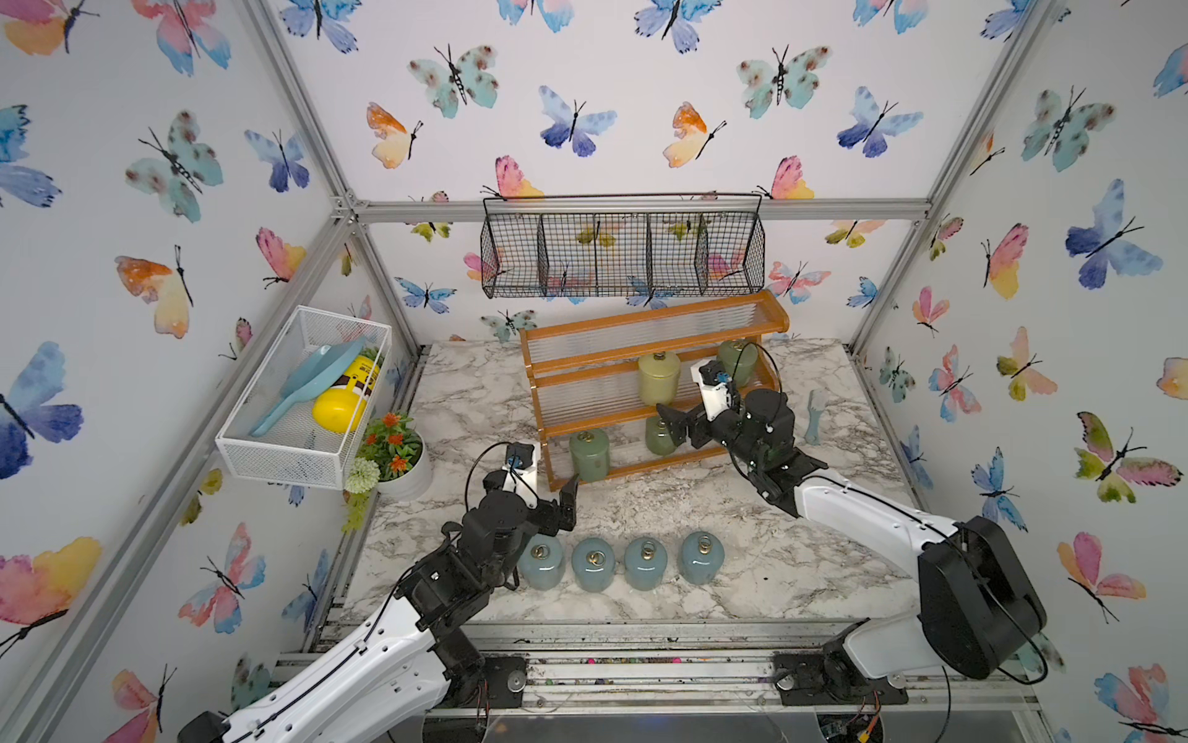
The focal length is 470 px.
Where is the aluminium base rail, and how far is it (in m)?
(634, 665), 0.777 m
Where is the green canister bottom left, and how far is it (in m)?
(591, 447), 0.922 m
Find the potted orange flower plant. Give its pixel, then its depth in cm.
(393, 458), 86.8 cm
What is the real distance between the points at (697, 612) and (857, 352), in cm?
82.8
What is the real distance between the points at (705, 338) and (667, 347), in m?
0.07
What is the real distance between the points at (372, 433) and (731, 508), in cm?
70.5
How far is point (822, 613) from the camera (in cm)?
82.7
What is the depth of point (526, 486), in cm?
61.0
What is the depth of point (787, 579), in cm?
86.4
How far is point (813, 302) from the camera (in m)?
1.17
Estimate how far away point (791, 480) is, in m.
0.62
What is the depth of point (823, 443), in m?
1.05
